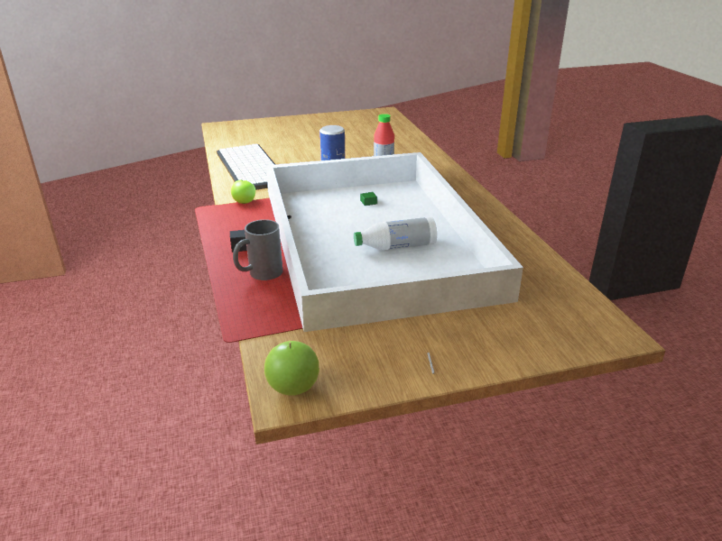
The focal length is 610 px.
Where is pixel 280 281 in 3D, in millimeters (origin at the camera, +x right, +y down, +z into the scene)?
(-158, 22, 1200)

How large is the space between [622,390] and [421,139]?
1129mm

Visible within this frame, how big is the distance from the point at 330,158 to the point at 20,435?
1364 millimetres

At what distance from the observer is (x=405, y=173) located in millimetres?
1608

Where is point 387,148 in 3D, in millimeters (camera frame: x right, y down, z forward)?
(69, -316, 1588)

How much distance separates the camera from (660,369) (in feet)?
7.384

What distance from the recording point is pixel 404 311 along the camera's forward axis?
1.091m

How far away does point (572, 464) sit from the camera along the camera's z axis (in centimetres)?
187.3

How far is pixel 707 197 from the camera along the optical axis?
2.481 metres

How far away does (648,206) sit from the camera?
242.2cm

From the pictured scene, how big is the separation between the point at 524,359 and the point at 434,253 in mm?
360

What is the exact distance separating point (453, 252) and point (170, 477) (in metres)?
1.147

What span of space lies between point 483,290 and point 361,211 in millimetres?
456

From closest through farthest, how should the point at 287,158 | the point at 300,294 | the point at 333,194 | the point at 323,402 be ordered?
the point at 323,402, the point at 300,294, the point at 333,194, the point at 287,158

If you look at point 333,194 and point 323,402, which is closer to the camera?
point 323,402

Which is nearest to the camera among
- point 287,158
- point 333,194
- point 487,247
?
point 487,247

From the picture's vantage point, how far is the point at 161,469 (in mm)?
1865

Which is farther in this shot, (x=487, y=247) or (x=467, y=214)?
(x=467, y=214)

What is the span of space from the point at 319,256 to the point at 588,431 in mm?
1219

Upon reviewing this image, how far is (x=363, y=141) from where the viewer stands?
190.0cm

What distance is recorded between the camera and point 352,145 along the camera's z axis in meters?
1.866

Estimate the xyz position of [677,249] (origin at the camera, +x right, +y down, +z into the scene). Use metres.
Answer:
(1.329, -0.089, 2.583)
